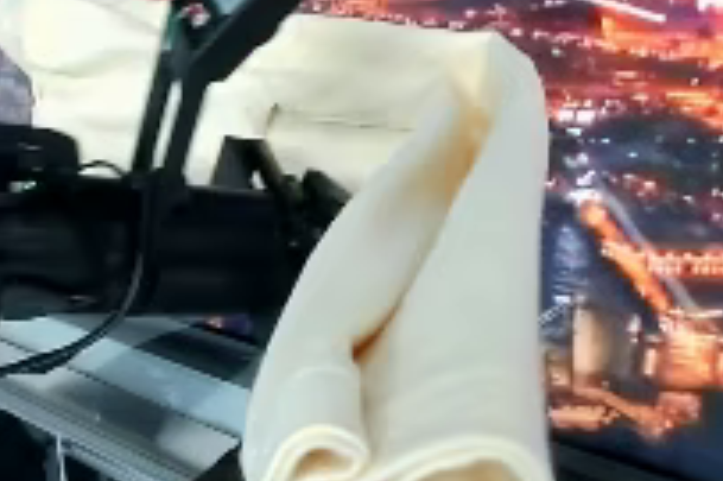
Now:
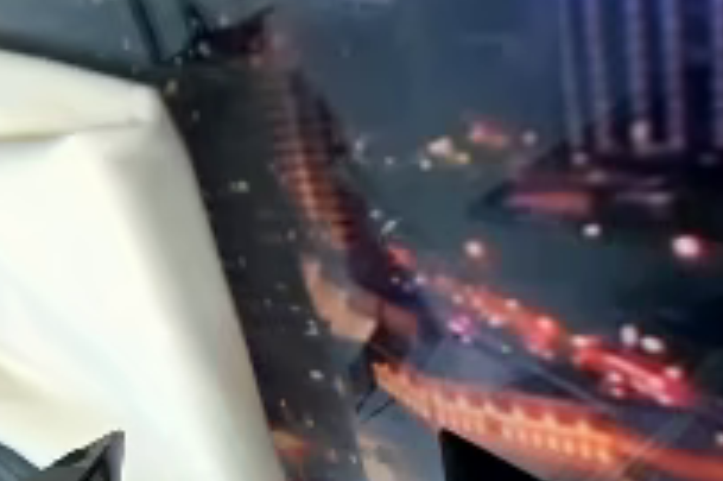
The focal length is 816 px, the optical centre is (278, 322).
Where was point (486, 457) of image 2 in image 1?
on the gripper
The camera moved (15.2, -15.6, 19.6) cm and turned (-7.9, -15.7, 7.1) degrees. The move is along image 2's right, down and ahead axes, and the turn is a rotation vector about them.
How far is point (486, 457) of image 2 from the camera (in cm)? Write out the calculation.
Same point in image 1: it moves with the camera, so can't triangulate
Estimated depth ~ 17.6 cm
